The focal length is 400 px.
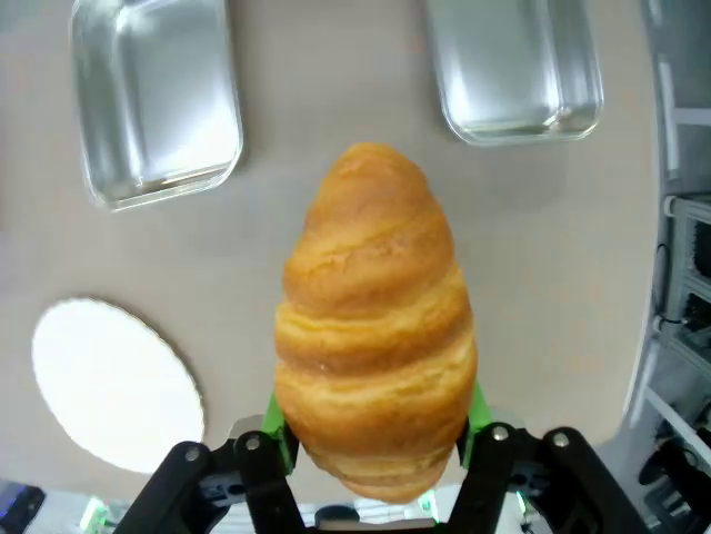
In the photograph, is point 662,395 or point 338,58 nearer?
point 338,58

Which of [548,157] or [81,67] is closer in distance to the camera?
[81,67]

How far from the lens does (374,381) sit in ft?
0.343

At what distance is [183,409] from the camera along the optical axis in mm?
365

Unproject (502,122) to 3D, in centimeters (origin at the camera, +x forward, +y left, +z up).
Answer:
(29.0, -11.7, 12.1)

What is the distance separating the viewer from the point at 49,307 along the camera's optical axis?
0.340 meters

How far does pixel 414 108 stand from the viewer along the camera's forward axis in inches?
11.36

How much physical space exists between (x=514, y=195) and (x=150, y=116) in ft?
1.017

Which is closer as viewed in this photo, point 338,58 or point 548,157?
point 338,58

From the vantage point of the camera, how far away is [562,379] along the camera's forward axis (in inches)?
14.65

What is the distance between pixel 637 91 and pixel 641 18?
3.21 inches

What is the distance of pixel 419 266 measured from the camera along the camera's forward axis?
0.104 metres

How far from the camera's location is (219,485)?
0.099 m

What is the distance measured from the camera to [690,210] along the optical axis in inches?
41.83

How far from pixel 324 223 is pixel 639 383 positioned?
6.338ft

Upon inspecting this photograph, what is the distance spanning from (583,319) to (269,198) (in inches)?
12.32

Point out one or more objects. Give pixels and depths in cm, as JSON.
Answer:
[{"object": "bread", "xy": [374, 317], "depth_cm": 10.4}]

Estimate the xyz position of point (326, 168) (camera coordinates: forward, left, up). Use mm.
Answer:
(304, 23, 83)
